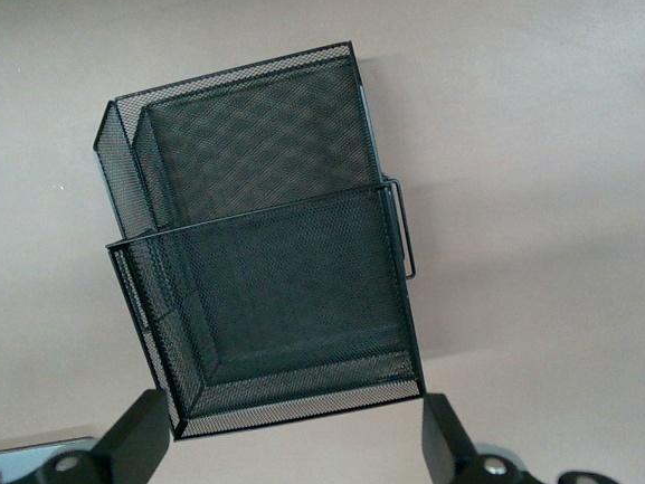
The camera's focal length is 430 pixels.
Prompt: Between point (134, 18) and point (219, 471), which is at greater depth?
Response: Point (219, 471).

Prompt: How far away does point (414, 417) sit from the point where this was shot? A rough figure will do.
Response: 564 mm.

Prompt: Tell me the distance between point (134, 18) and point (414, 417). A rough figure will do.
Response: 588 mm.

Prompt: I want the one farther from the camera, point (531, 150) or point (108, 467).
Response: Point (531, 150).

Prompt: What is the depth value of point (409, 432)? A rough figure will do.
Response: 568 mm.

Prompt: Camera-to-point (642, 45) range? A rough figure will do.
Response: 461 mm.

